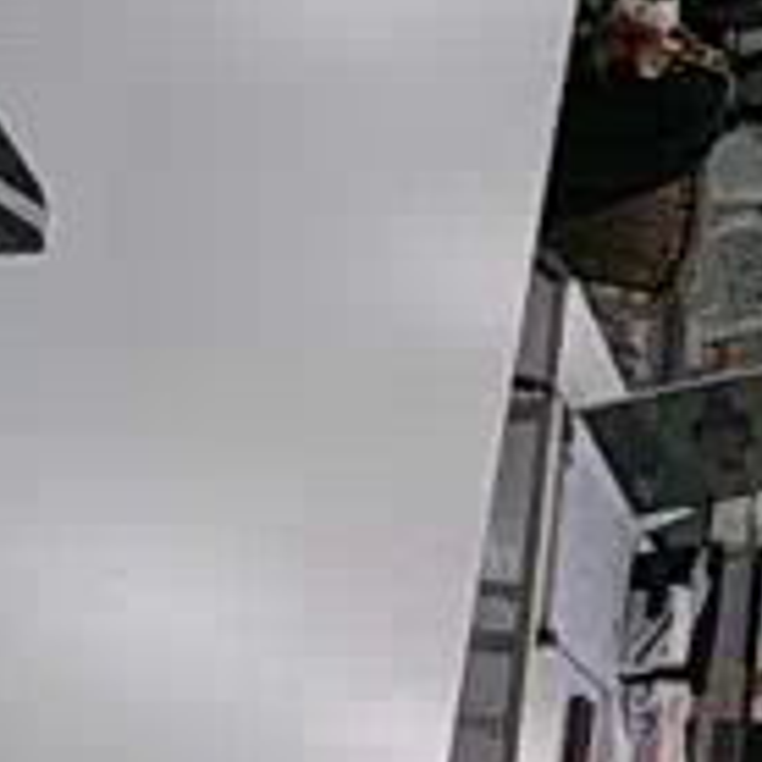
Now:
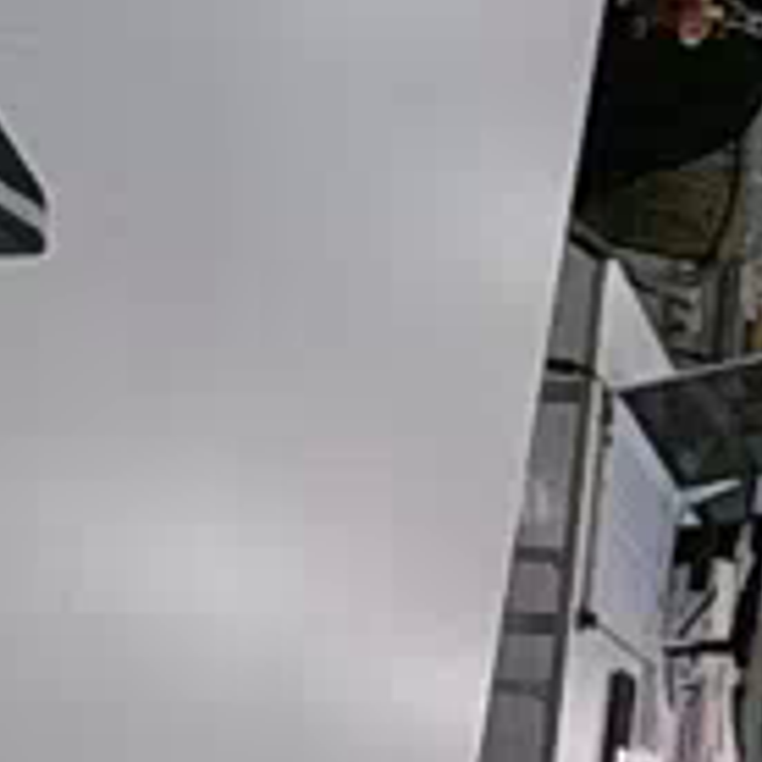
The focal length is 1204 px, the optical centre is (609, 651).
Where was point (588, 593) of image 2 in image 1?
[547, 613]
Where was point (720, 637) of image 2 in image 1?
[676, 664]
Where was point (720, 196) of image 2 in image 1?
[675, 230]
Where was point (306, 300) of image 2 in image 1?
[286, 258]
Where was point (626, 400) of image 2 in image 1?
[586, 420]
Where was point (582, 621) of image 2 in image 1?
[542, 640]
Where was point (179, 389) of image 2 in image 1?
[158, 330]
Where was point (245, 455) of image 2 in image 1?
[223, 409]
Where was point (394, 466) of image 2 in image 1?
[370, 442]
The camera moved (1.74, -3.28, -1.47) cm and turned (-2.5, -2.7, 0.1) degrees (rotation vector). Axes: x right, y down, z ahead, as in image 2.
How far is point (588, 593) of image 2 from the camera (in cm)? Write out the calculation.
In image 1: (547, 613)
Lens distortion: small
With the camera's turn undone = (547, 613) rotated by (2.5, 2.7, -0.1) degrees = (604, 560)
Shift in y = 560 - 593 = -33 px
Pixels from centre = 560 - 651 = -91 px
Depth = (focal length * move down - pixels from centre * move ahead) / shift = (1204 * (-3.28) - (-91) * (-1.47)) / (-33) = (-3949.12 - 133.77) / (-33) = -4082.89 / (-33) = 123.7 cm
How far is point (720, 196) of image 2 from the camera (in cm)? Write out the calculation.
In image 1: (675, 230)
Lens distortion: small
With the camera's turn undone = (675, 230) rotated by (2.5, 2.7, -0.1) degrees = (733, 168)
Shift in y = 168 - 196 = -28 px
Pixels from centre = 168 - 651 = -483 px
Depth = (focal length * move down - pixels from centre * move ahead) / shift = (1204 * (-3.28) - (-483) * (-1.47)) / (-28) = (-3949.12 - 710.01) / (-28) = -4659.13 / (-28) = 166.4 cm
